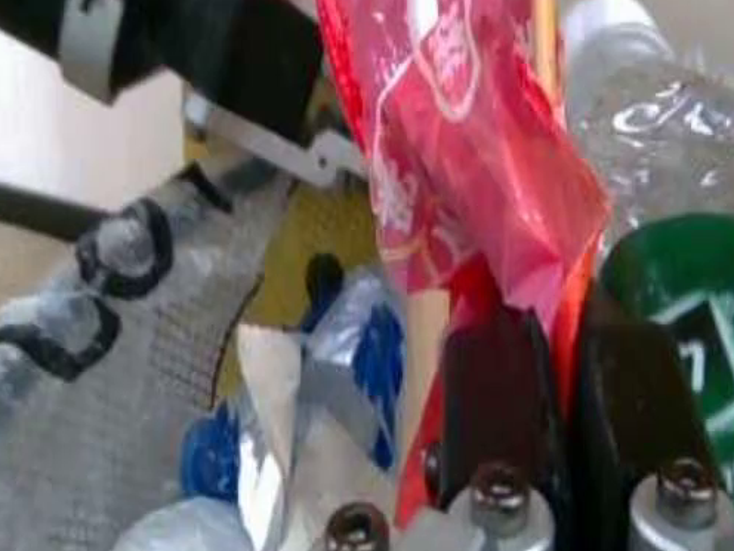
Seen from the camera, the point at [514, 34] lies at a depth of 13.1cm.
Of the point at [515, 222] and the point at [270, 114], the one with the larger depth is the point at [270, 114].
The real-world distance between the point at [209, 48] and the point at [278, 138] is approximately 2.6cm.
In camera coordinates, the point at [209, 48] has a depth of 18.2cm.
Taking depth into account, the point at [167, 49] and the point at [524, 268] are 11.0cm apart.
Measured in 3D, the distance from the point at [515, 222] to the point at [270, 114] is 9.0cm.
